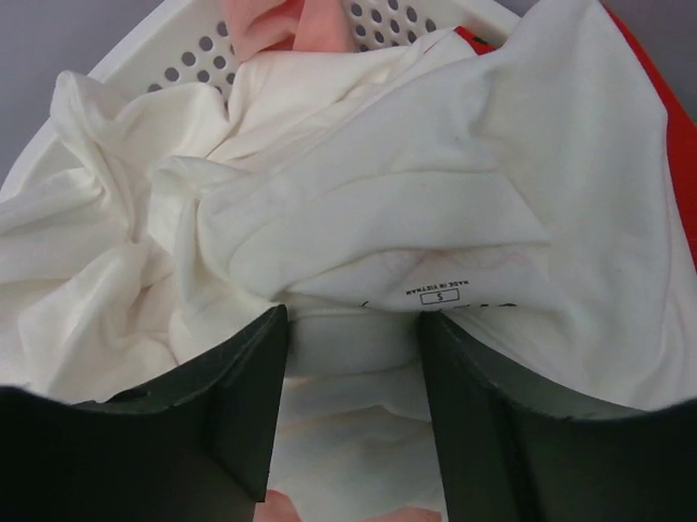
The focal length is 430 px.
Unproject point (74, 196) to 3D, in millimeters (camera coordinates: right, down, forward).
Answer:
(-132, -34, 199)

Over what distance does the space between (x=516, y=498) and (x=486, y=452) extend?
0.014m

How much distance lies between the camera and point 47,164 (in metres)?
0.192

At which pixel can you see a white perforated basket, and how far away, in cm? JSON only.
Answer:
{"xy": [185, 54], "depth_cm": 20.3}

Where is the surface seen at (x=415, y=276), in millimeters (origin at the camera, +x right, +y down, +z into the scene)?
(18, 3, 131)

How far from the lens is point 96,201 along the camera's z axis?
20.7 cm

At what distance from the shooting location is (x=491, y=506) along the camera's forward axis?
3.02 inches

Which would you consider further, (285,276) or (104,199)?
(104,199)

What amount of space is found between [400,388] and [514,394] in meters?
0.070

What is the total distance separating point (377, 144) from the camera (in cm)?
13.3

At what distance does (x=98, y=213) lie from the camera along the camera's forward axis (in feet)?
0.688

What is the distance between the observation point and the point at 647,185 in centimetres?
13.2

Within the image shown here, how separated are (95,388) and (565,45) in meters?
0.218

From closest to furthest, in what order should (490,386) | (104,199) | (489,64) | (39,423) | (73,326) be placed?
(39,423) < (490,386) < (489,64) < (73,326) < (104,199)

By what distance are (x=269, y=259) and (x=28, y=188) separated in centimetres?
13.5

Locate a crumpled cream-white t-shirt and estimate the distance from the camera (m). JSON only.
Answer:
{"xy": [381, 185], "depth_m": 0.130}

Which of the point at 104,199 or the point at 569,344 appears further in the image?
the point at 104,199

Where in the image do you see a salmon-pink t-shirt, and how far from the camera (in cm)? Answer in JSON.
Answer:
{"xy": [294, 23], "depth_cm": 19.0}

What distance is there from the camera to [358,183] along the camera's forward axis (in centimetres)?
13.3

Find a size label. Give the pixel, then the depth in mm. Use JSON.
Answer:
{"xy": [439, 296], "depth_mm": 129}

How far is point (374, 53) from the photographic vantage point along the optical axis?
185mm
